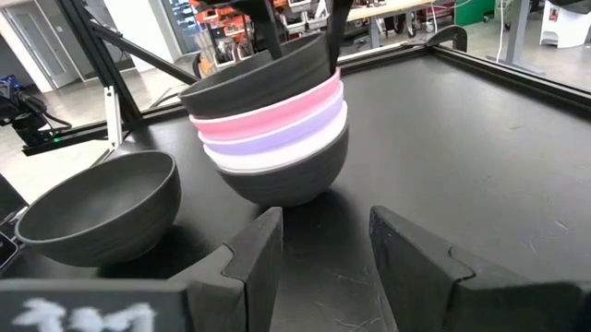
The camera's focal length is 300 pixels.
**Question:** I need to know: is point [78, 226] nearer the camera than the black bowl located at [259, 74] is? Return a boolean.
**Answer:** False

